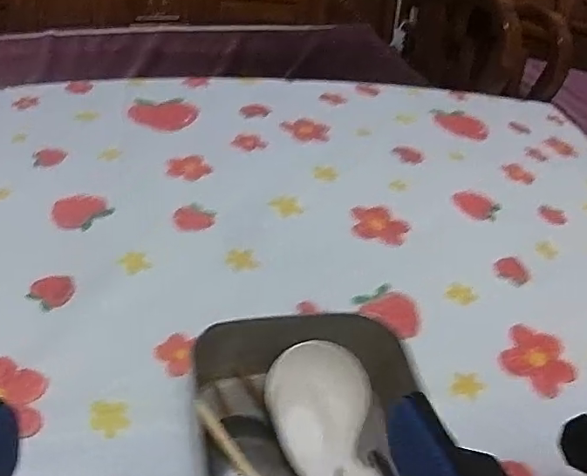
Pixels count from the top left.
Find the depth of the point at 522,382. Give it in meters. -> 0.36
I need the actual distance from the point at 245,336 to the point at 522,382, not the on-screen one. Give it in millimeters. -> 214
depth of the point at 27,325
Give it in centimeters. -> 33
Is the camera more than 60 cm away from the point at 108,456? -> no
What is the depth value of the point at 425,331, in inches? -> 15
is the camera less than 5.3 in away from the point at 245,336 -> no
